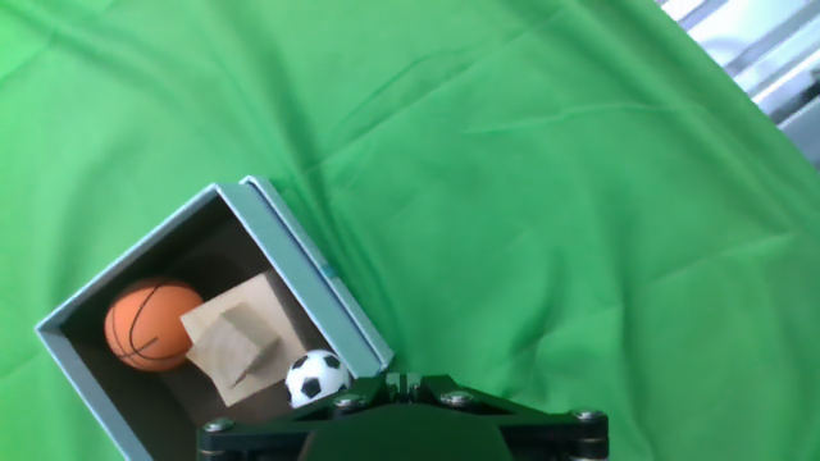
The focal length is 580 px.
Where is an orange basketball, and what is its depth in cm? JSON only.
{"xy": [151, 325], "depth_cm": 34.9}
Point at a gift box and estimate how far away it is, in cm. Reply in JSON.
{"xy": [320, 277], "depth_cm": 37.6}
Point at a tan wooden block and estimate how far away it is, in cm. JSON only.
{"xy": [241, 339], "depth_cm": 31.0}
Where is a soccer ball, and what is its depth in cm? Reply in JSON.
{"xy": [315, 377], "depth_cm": 30.7}
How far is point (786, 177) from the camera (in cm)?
35.5
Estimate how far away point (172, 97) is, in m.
0.41
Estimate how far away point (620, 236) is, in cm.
37.1
